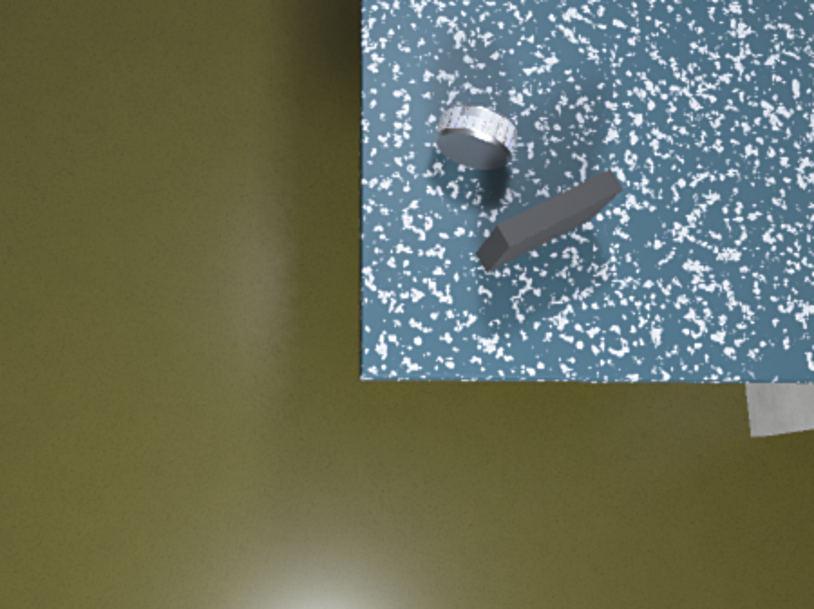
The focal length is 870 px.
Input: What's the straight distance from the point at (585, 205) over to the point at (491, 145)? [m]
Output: 0.115 meters.
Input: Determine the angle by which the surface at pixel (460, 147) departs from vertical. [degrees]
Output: 0 deg.
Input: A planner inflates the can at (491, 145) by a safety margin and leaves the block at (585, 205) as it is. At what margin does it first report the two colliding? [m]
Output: 0.065 meters.
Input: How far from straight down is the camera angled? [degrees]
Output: 15 deg.
